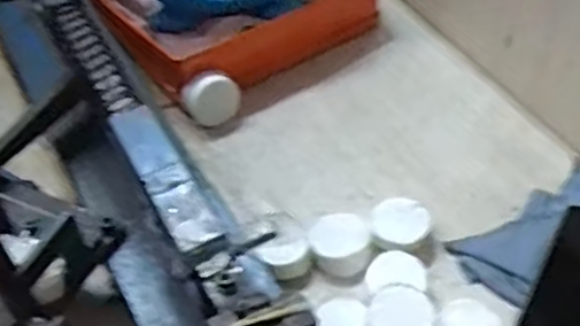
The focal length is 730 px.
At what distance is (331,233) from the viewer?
1.961ft

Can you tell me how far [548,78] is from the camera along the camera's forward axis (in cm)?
68.1

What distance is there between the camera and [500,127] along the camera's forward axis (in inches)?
26.98

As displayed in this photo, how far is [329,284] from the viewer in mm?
589

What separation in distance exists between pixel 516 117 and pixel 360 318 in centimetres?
28.6

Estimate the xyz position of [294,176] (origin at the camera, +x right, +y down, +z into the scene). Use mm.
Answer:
(4, 13, 663)

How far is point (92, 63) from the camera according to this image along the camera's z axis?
0.528 metres

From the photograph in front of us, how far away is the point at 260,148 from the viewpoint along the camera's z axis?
26.99 inches

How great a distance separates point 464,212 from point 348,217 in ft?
0.354

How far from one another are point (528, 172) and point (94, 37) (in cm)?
39.2

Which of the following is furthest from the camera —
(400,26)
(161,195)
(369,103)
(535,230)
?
(400,26)

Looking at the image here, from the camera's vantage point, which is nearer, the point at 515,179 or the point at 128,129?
the point at 128,129

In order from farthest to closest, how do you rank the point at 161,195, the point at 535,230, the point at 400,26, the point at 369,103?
the point at 400,26 > the point at 369,103 > the point at 535,230 > the point at 161,195

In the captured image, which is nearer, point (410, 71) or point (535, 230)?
point (535, 230)

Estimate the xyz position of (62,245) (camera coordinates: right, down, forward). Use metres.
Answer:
(-0.156, 0.057, 0.502)

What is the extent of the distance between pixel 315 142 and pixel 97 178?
206 millimetres

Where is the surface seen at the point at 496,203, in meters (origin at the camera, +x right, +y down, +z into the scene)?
(0.183, 0.036, 0.640)

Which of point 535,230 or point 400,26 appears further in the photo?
point 400,26

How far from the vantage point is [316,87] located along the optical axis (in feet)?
2.464

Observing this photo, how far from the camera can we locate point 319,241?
59.0cm

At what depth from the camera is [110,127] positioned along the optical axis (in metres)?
0.486

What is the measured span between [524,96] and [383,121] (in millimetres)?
142

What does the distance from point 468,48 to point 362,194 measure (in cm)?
21.2
